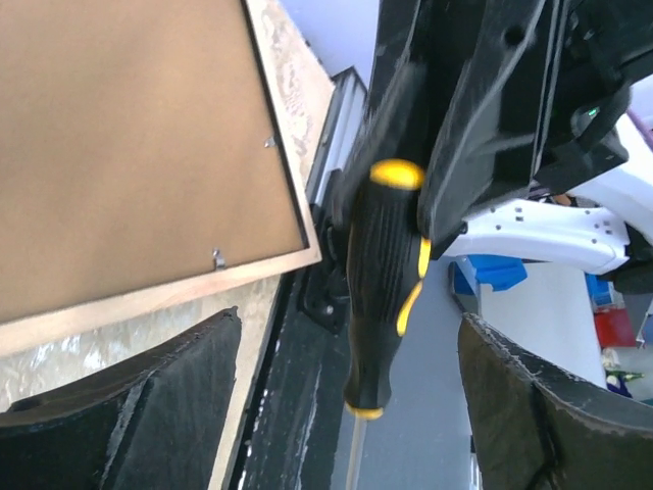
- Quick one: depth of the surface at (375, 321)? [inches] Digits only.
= 6.1
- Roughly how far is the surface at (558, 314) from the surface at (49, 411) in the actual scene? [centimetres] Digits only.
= 264.7
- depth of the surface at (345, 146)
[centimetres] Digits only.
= 58.9
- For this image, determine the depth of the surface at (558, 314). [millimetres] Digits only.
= 2322
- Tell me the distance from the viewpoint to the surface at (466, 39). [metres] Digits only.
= 0.155
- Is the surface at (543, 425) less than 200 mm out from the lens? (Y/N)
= Y.
